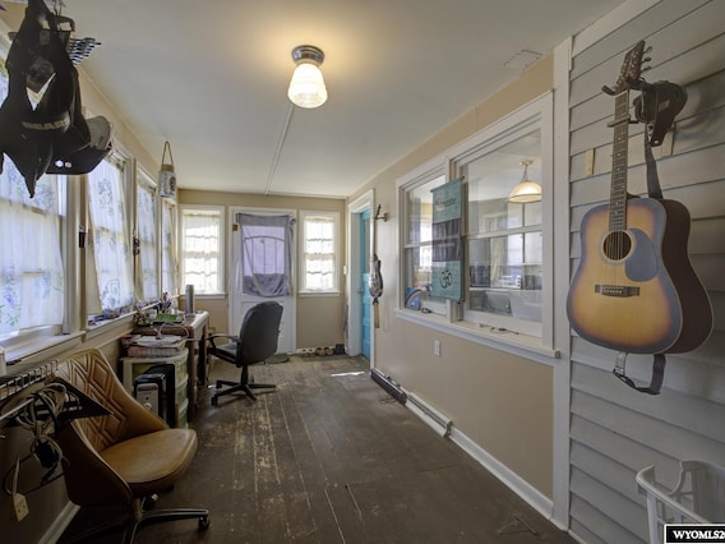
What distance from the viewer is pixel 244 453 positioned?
2.33 metres

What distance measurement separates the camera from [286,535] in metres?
1.63

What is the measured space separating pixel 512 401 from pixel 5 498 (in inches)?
93.9

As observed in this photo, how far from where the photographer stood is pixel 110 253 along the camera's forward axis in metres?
2.33

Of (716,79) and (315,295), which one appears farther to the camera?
(315,295)

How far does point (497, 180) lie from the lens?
2.41m

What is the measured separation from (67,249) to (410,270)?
2.73 m

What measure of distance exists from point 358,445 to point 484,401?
3.15 feet

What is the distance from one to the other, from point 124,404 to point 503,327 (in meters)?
2.25

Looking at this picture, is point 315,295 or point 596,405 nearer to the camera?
point 596,405

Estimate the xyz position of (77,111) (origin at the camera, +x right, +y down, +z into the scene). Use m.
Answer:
(-1.04, -0.58, 1.19)

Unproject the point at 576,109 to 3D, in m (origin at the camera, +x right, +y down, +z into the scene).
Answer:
(1.02, -0.78, 1.68)

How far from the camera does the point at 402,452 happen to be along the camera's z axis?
2.41 meters

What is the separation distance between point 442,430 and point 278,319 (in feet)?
6.02

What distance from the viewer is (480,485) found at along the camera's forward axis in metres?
2.06

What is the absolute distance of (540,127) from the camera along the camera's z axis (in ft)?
6.37

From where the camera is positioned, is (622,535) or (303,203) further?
(303,203)

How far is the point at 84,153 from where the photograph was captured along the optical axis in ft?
4.39

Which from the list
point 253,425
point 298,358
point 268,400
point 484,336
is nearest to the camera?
point 484,336

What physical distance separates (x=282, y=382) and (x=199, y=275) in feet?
6.78

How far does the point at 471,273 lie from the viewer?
256cm

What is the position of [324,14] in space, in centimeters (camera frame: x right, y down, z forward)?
(-17, -113, 149)

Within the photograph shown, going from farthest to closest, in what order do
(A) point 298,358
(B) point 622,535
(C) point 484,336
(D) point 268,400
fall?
(A) point 298,358 > (D) point 268,400 > (C) point 484,336 > (B) point 622,535
